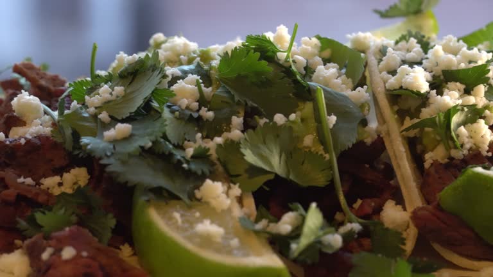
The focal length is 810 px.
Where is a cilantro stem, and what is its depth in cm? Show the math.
Location: (332, 154)
Opposite edges: (316, 88), (350, 221)
Apparent size = sqrt((350 - 316)^2 + (221 - 88)^2) = 137 px
Actual size ≈ 4.3 cm
Depth = focal length * actual size / apparent size = 810 * 4.3 / 137 = 25.4 cm
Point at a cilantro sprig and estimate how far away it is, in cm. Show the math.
Location: (71, 216)
Opposite edges: (17, 220), (112, 215)
Apparent size = sqrt((112 - 17)^2 + (220 - 215)^2) = 95 px
Actual size ≈ 2.9 cm
Depth = focal length * actual size / apparent size = 810 * 2.9 / 95 = 24.7 cm
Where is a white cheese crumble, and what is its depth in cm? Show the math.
Location: (66, 181)
Opposite edges: (41, 188), (89, 176)
Apparent size = sqrt((89 - 41)^2 + (188 - 176)^2) = 49 px
Actual size ≈ 1.6 cm
Depth = focal length * actual size / apparent size = 810 * 1.6 / 49 = 26.4 cm
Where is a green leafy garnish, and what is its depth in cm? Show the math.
Location: (153, 174)
Opposite edges: (101, 161), (199, 185)
Apparent size = sqrt((199 - 101)^2 + (185 - 161)^2) = 101 px
Actual size ≈ 3.0 cm
Depth = focal length * actual size / apparent size = 810 * 3.0 / 101 = 24.1 cm
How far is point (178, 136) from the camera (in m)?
0.251
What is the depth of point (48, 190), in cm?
25.6
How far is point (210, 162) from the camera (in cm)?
24.7
